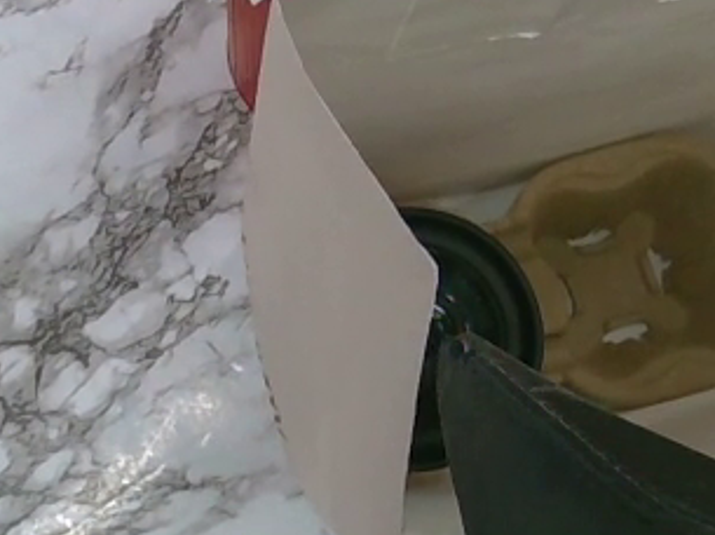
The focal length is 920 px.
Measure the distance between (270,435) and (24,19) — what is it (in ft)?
0.776

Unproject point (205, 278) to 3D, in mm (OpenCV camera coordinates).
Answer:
(-71, 5, 425)

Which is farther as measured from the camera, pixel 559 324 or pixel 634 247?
pixel 634 247

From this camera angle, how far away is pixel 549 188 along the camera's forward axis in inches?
15.77

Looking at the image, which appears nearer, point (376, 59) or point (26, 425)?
point (376, 59)

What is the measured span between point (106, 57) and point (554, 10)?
282mm

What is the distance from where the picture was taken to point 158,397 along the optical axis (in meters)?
0.413

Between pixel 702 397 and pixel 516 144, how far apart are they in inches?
5.00

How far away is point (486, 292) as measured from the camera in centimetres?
30.9

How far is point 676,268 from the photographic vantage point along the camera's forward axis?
0.431m

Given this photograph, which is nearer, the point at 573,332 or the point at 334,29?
the point at 334,29

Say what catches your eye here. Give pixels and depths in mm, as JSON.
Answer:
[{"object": "tan cup carrier", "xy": [643, 271], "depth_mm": 437}, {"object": "takeout coffee", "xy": [477, 294], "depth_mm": 308}]

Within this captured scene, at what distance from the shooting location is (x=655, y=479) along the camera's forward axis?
0.092 meters

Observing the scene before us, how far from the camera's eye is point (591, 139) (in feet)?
1.260

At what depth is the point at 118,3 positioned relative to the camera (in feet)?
1.454

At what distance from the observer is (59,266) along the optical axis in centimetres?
41.8

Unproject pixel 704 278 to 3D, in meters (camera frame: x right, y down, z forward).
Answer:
(0.147, 0.004, 0.419)

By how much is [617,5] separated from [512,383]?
0.439 ft
